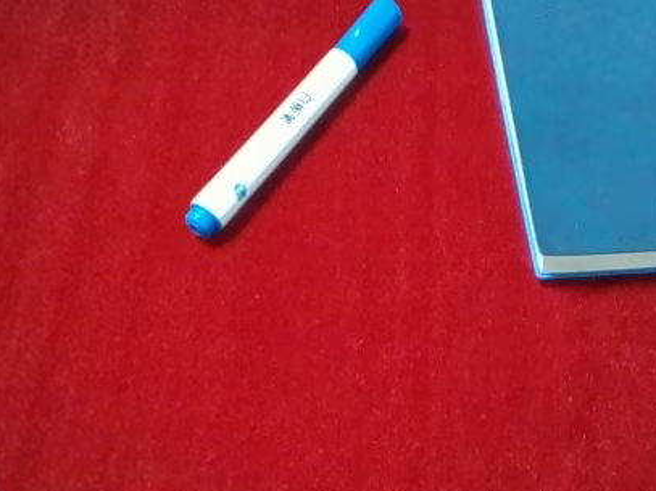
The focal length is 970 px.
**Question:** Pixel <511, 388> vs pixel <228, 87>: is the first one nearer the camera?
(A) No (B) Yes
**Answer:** B

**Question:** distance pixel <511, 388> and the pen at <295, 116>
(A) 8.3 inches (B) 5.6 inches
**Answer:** B

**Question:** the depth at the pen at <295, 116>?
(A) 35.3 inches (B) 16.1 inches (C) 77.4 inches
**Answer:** B

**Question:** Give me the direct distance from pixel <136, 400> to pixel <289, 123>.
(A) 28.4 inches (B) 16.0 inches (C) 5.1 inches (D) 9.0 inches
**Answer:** C

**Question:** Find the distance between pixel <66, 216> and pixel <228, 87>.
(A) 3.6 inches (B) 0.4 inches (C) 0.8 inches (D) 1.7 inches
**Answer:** A

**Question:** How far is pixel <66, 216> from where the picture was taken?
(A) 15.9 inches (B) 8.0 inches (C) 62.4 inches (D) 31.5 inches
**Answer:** A

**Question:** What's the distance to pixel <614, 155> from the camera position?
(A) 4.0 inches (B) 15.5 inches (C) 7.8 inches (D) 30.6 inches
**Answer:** B

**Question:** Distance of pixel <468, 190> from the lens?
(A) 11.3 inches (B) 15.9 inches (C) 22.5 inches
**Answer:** B

